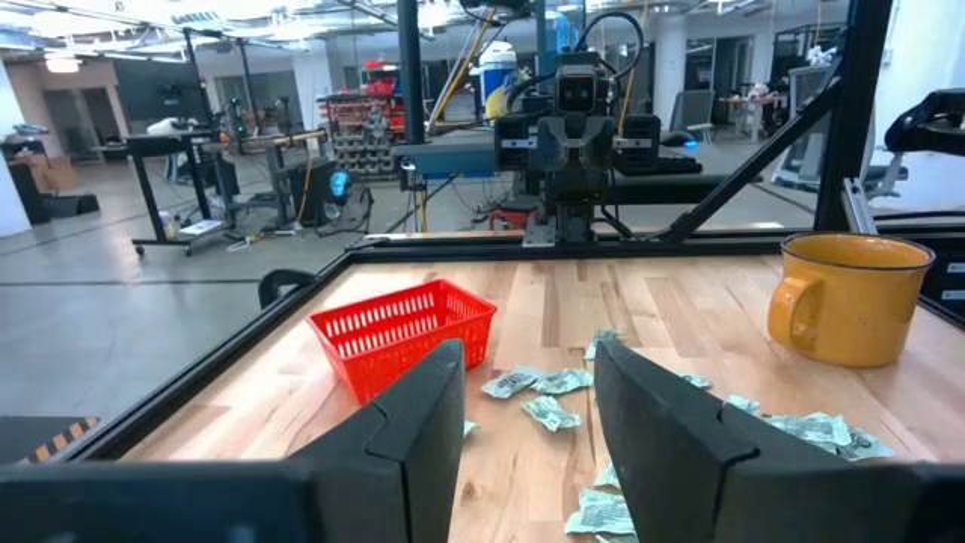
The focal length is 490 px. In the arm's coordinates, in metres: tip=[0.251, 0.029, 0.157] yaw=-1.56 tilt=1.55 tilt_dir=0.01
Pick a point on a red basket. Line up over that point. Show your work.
Red basket: pixel (377, 326)
Spot straight below the gripper: below the picture
Offset right in the picture ≈ -0.134 m
Offset up in the picture ≈ 0.359 m
Picture right, in the arm's axes = (cos(yaw), sin(yaw)) = (cos(-1.56), sin(-1.56)) = (0.011, -1.000)
Picture up, in the arm's axes = (-sin(yaw), cos(yaw)) = (1.000, 0.011)
Move = offset right × picture right + offset up × picture up = -0.134 × (0.011, -1.000) + 0.359 × (1.000, 0.011) = (0.358, 0.138) m
Target = tip + move = (0.251, 0.029) + (0.358, 0.138) = (0.609, 0.167) m
Length of the move = √(0.358² + 0.138²) = 0.384 m
Lined up before the move (within 0.02 m)? 0.384 ≥ 0.02, so no
